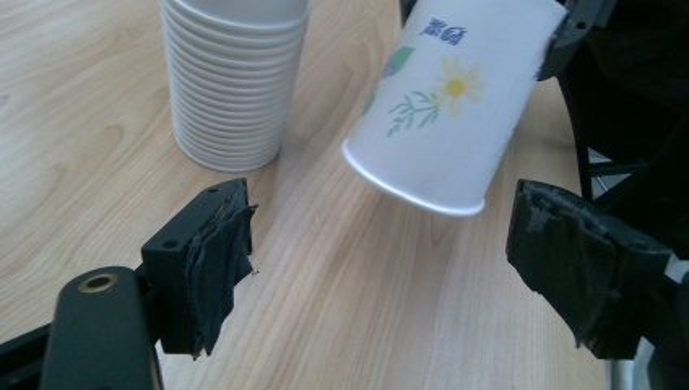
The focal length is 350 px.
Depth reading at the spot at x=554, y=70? Depth: 13.6 centimeters.
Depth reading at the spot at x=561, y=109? Depth: 42.1 centimeters.
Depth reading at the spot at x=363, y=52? Depth: 36.4 centimeters.
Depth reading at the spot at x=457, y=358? Depth: 19.7 centimeters.
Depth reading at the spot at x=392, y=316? Depth: 20.1 centimeters.
